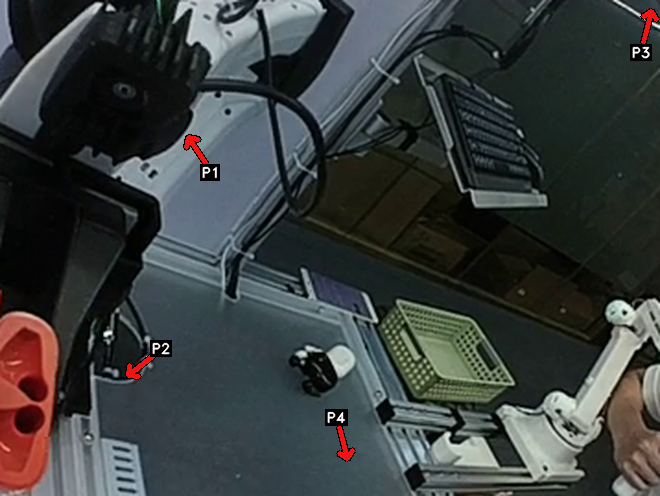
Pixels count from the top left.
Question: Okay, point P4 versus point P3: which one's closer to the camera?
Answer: point P4

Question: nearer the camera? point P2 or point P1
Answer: point P1

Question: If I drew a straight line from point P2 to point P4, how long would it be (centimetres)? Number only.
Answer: 29.0

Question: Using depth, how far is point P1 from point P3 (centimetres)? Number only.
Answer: 311.4

